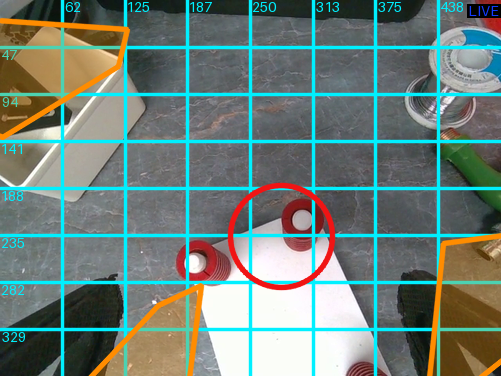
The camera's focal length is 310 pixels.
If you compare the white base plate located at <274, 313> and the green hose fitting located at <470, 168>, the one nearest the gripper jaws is the white base plate.
